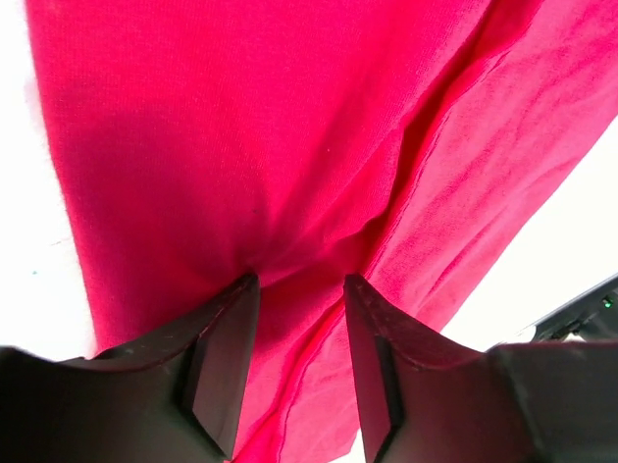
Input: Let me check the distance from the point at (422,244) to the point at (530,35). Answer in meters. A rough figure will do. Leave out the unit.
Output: 0.08
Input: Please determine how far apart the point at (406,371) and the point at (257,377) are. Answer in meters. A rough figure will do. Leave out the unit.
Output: 0.13
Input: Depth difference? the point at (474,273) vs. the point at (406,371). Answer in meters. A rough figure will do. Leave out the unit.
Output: 0.15
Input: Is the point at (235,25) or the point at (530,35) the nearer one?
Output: point at (235,25)
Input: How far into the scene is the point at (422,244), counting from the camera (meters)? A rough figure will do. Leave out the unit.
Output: 0.15
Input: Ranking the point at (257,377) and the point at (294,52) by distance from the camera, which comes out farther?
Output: point at (257,377)
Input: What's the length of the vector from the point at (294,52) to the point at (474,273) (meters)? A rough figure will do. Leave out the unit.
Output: 0.15
